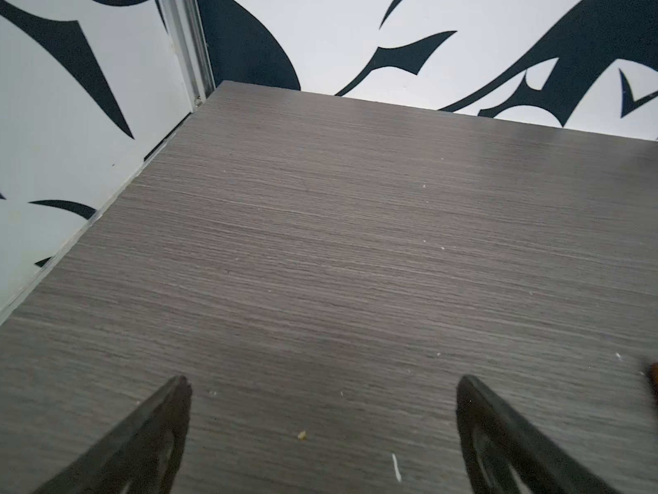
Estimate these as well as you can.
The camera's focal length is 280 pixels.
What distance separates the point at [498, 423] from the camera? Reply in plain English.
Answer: Somewhere near 7.7 cm.
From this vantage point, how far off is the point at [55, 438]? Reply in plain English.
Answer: Roughly 13.7 cm from the viewpoint.
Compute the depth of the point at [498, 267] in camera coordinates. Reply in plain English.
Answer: About 22.2 cm.
